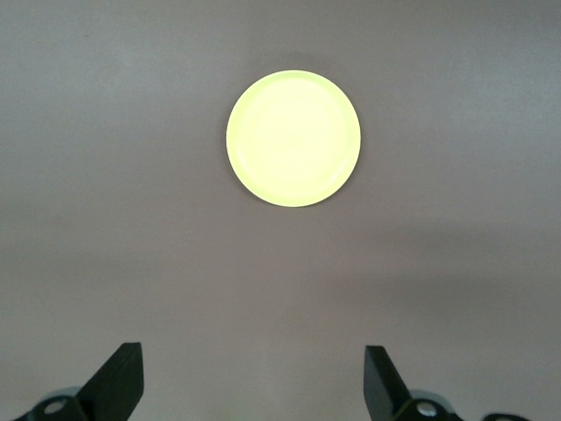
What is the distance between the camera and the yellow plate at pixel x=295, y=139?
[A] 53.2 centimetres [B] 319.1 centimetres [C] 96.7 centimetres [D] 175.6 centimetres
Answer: A
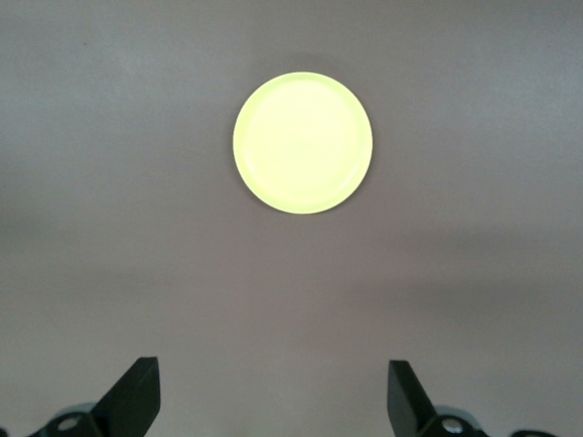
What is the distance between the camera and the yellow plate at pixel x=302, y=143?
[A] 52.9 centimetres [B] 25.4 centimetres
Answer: A
